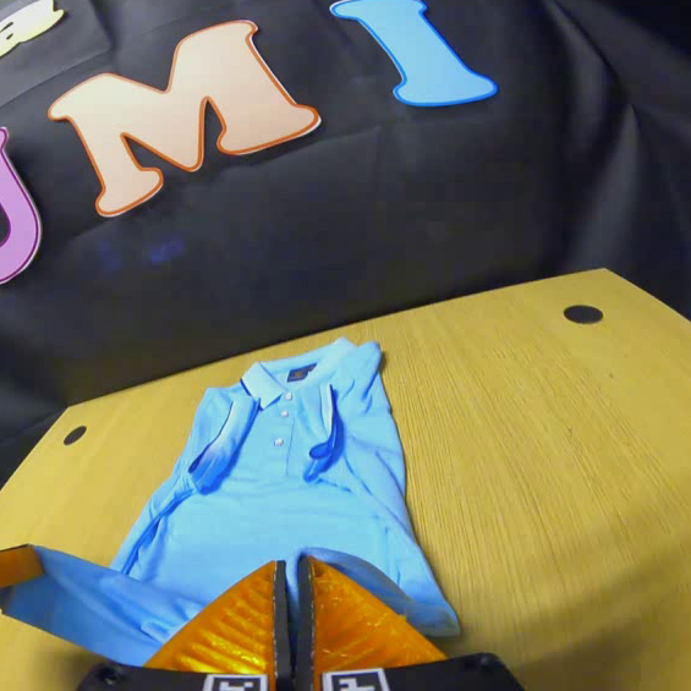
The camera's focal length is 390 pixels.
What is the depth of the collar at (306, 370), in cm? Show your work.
Real size ≈ 13.7 cm
Opposite edges: (246, 390), (345, 358)
Size in the image = √((345 - 246)² + (390 - 358)²) = 104 px
Distance = focal length · real size / size in the image = 390 · 13.7 / 104 = 51.4 cm
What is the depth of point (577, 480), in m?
0.23
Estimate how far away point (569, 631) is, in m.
0.15
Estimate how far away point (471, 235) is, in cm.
48.9
